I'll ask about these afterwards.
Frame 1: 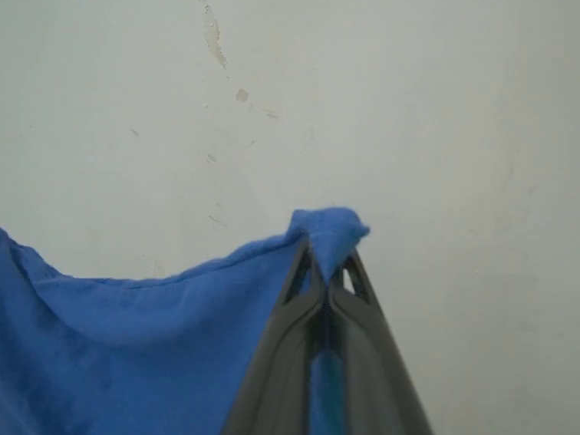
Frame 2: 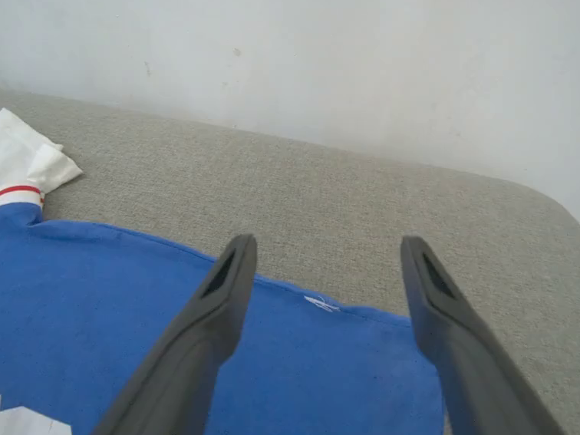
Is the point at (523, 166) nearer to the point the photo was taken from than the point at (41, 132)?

No.

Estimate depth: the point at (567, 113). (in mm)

456 millimetres.

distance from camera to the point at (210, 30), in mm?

474 millimetres.

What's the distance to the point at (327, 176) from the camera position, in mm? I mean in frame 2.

380 millimetres.

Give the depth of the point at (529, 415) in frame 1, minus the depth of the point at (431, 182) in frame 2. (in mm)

118 millimetres.

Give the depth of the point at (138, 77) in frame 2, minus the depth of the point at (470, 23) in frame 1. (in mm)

158 millimetres.

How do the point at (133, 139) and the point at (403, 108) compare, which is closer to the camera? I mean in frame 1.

The point at (403, 108).

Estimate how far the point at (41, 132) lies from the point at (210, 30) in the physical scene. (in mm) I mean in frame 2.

228 millimetres.

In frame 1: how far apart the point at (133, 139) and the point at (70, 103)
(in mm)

119 millimetres.

